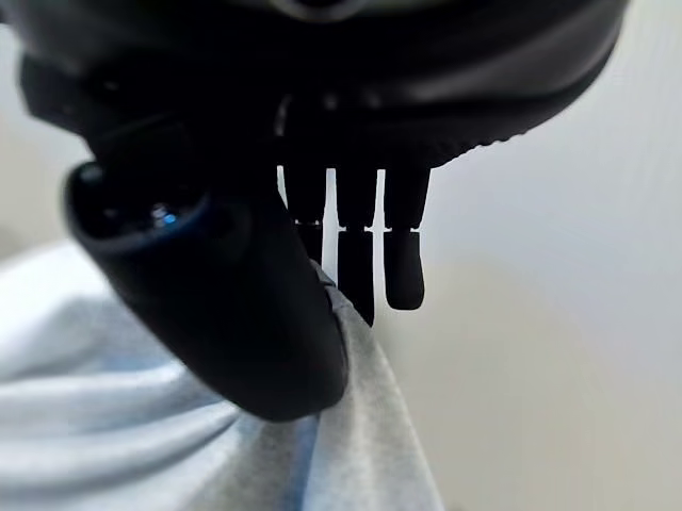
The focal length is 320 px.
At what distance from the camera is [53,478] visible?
127mm

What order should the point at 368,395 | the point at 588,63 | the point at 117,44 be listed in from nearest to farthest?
the point at 117,44
the point at 588,63
the point at 368,395

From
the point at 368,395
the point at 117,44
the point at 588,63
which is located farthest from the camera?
the point at 368,395

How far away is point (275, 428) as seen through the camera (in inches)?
4.40

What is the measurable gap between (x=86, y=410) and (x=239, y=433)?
6.6cm

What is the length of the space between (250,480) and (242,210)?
10.0 centimetres

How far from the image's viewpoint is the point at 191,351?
73mm

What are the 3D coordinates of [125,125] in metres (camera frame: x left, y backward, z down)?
(0.037, -0.055, -0.024)

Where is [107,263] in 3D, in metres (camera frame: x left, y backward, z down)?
(0.043, -0.059, -0.001)

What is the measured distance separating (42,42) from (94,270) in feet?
0.346

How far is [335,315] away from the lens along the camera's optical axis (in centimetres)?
9.4

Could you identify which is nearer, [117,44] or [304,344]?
[117,44]

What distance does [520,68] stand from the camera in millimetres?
61

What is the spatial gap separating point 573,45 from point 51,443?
0.211 metres

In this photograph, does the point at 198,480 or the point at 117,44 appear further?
the point at 198,480

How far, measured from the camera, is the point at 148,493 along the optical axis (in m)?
0.122

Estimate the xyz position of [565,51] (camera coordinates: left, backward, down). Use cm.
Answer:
(-4.4, -6.3, -4.2)

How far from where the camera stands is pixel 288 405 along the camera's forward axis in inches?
3.35

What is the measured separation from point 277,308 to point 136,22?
0.053 meters

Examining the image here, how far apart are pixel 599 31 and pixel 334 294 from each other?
0.086m

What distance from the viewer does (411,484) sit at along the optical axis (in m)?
0.097

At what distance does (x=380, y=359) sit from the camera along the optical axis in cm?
10.4

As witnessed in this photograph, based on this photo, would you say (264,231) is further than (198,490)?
No
